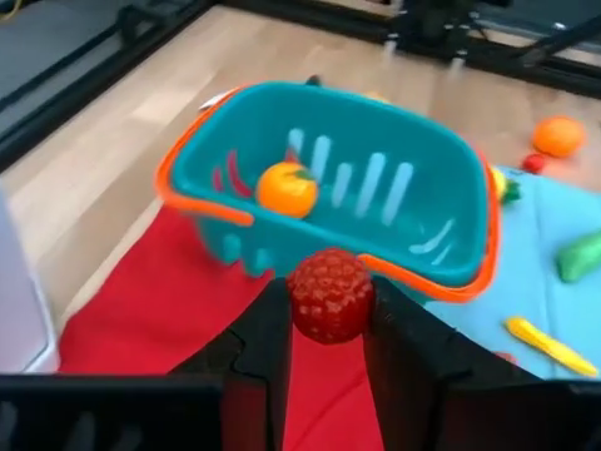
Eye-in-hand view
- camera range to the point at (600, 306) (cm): 35.8
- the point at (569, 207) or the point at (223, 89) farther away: point at (223, 89)
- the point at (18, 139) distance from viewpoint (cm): 39.1
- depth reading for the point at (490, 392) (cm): 4.9
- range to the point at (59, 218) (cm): 35.0
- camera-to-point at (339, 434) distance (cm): 26.1
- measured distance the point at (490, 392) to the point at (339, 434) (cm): 24.1
